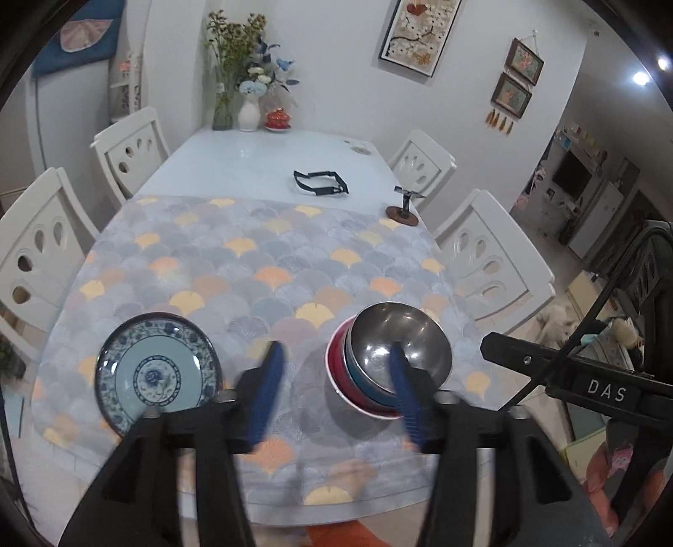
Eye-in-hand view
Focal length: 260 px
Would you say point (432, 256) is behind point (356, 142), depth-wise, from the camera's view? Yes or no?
no
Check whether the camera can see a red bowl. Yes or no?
yes
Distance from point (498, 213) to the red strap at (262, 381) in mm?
No red strap in view, so I can't say.
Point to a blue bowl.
(357, 379)
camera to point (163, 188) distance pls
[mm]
Depth: 520 mm.
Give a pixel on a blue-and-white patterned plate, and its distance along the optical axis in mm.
(157, 373), 245 mm
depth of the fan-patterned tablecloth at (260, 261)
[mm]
The depth is 423 mm.
